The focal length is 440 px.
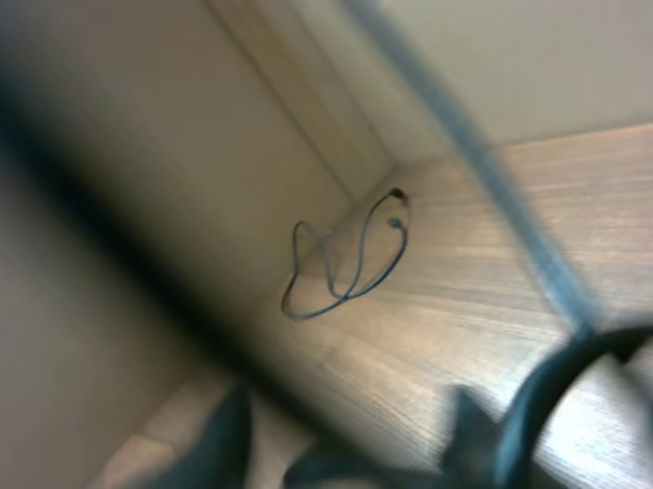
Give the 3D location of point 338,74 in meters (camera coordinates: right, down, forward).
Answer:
(0.021, -0.285, 0.735)

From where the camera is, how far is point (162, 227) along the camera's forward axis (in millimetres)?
632

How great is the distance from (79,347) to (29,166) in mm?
234

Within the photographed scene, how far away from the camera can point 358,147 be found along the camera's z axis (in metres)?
0.761

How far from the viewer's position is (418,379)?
36.2 cm

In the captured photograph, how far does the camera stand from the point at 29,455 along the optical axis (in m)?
0.580

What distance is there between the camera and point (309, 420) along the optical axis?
0.412 m

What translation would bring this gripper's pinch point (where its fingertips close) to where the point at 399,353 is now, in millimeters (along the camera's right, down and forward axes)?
(60, 66, 308)

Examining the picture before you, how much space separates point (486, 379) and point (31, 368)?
0.547m

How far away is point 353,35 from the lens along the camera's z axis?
64.9 centimetres

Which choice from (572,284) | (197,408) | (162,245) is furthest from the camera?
(162,245)

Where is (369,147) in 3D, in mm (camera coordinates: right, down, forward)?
(76, -170, 768)

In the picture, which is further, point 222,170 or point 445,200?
point 222,170

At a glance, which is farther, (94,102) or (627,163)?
(94,102)

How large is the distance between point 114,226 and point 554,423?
560 mm

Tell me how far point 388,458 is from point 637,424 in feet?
0.547

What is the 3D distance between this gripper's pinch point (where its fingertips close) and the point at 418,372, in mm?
291

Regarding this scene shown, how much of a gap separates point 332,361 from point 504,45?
0.399 m

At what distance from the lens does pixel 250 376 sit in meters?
0.547

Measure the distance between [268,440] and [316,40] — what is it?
0.594 m

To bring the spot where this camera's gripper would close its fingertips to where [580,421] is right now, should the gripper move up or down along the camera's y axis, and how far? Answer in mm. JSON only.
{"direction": "down", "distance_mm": 71}

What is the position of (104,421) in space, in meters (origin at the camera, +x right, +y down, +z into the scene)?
(-0.297, 0.238, 0.613)

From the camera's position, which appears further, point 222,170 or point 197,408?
point 222,170

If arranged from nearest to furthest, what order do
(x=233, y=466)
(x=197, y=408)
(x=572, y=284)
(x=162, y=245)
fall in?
(x=233, y=466)
(x=572, y=284)
(x=197, y=408)
(x=162, y=245)

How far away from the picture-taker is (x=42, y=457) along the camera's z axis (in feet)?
1.921

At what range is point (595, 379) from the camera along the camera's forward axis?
26.3 centimetres

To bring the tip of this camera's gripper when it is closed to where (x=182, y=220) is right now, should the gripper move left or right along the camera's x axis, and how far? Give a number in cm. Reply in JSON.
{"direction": "left", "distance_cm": 20.9}
